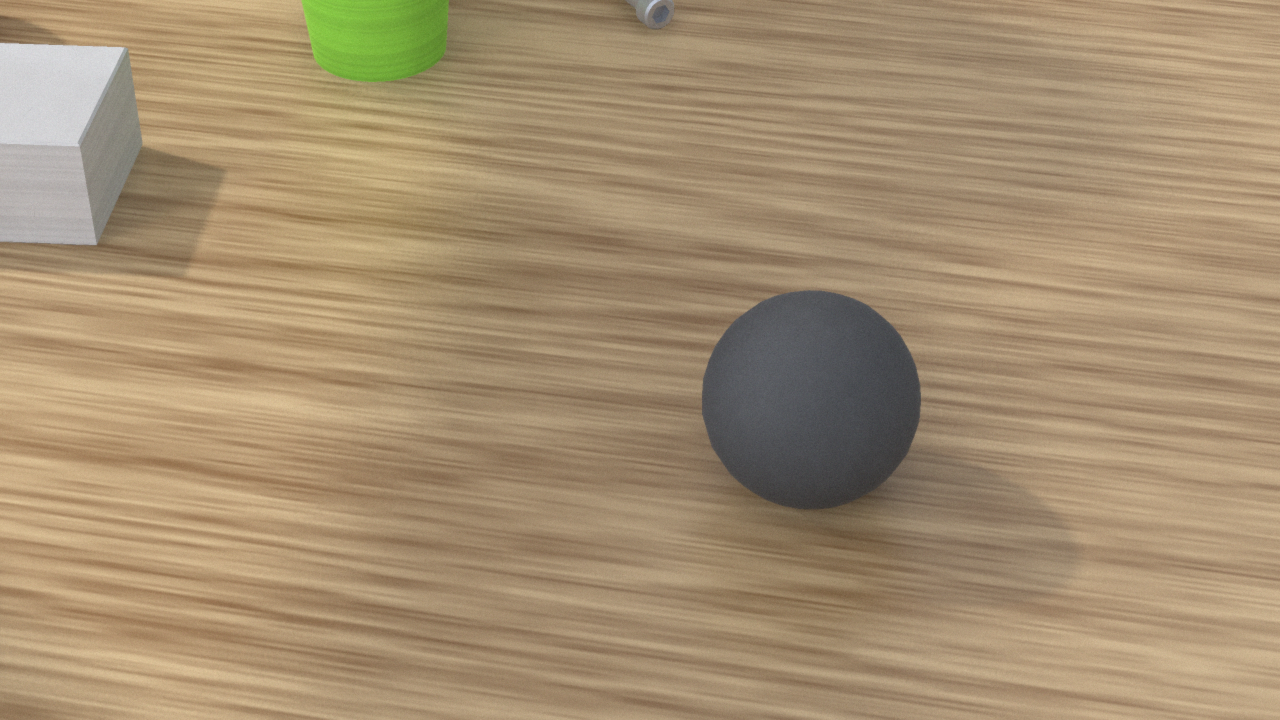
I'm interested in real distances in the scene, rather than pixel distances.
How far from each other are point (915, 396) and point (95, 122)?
0.27 m

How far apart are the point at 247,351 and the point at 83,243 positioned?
0.255 ft

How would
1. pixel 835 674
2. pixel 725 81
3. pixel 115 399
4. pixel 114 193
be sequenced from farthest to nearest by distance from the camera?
pixel 725 81 → pixel 114 193 → pixel 115 399 → pixel 835 674

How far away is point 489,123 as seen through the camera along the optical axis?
79.1 centimetres

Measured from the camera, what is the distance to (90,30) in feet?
2.76

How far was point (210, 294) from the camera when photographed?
2.347ft

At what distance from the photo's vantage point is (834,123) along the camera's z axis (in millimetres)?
790

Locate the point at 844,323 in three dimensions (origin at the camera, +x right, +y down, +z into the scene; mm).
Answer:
(51, -9, 608)

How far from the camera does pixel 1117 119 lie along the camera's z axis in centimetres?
79.1

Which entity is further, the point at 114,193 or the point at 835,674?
the point at 114,193

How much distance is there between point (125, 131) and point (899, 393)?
0.28 metres

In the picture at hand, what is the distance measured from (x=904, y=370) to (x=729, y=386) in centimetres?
4.5

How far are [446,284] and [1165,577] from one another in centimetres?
23.1

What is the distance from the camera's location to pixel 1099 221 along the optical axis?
74.3 cm

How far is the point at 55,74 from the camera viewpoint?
0.75m

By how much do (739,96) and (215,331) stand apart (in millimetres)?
203

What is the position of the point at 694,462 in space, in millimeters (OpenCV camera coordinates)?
(15, 28, 652)

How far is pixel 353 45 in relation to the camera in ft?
2.64

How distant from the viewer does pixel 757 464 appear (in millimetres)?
609

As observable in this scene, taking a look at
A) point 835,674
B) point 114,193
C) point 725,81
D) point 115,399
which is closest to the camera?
point 835,674

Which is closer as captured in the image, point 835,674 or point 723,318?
point 835,674

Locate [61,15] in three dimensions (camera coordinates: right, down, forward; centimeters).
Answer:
(-20.3, -12.1, 85.1)
